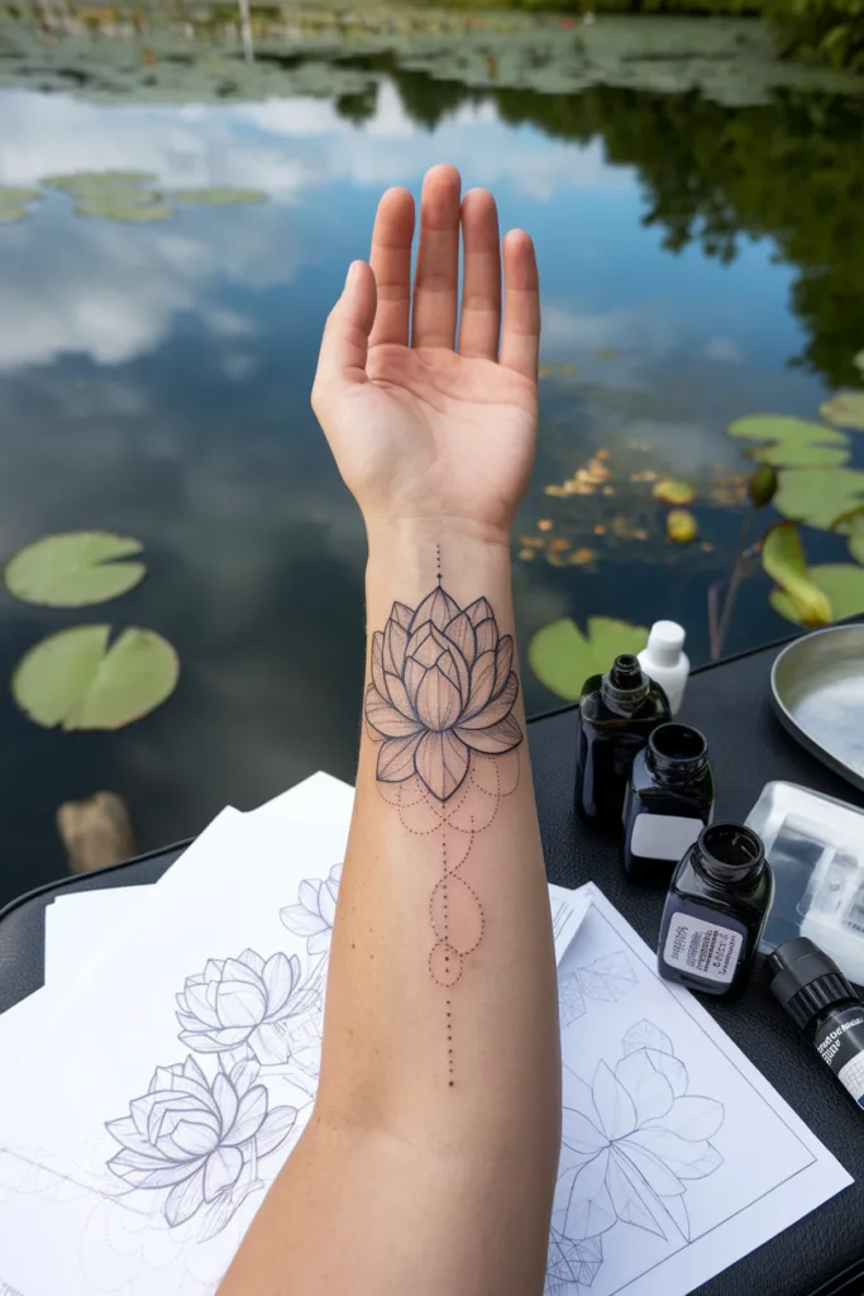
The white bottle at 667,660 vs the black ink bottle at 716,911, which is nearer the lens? The black ink bottle.
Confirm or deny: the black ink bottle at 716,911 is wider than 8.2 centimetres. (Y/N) N.
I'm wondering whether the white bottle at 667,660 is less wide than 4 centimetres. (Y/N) Y.
